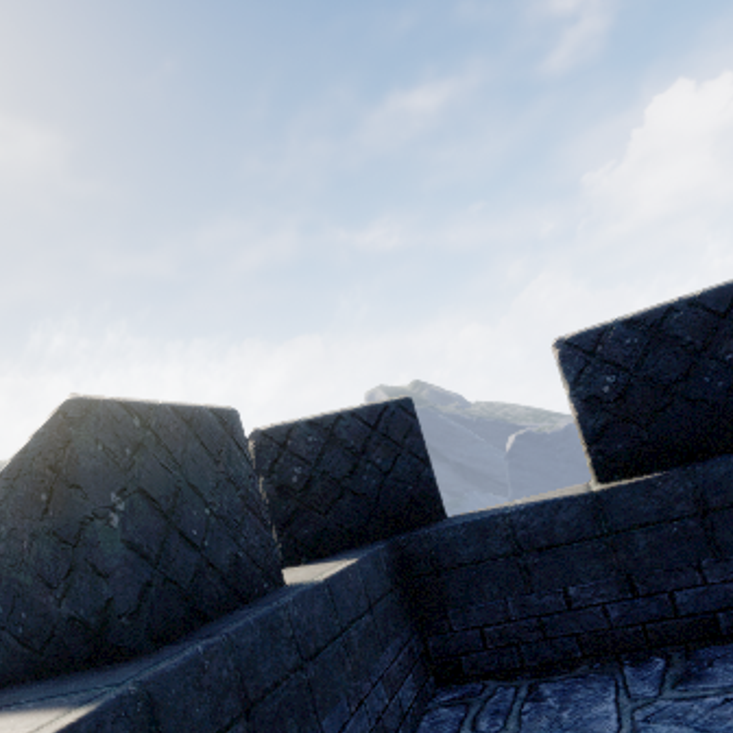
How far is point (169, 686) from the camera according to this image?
1.91 meters

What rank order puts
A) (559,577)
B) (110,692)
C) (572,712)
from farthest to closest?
(559,577) > (572,712) > (110,692)

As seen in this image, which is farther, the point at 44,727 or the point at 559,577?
the point at 559,577

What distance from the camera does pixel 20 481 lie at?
244 centimetres

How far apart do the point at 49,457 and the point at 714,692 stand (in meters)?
3.26

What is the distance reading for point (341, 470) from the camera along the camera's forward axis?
4.96 m

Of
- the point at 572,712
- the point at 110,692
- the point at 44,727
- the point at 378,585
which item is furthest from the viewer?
the point at 378,585

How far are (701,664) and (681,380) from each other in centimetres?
167

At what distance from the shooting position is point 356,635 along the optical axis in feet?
11.3

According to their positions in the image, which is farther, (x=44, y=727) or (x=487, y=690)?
(x=487, y=690)

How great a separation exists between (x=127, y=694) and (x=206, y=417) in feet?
5.57

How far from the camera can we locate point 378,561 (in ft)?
13.7

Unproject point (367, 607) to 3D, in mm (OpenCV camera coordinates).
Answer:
(-2, 1350, 3734)

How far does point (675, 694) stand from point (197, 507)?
2.55m

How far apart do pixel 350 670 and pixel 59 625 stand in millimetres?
1466

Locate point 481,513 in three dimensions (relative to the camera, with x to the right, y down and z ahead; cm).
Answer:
(77, 105, 485)

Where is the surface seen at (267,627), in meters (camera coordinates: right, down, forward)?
(-0.39, 1.04, 2.60)

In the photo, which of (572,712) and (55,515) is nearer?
(55,515)

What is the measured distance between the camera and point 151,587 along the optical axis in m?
2.44

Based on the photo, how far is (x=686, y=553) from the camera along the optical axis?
165 inches

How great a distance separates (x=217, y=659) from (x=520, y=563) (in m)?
2.67

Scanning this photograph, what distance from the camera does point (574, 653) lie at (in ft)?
14.1

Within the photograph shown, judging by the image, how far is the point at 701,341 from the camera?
456 cm
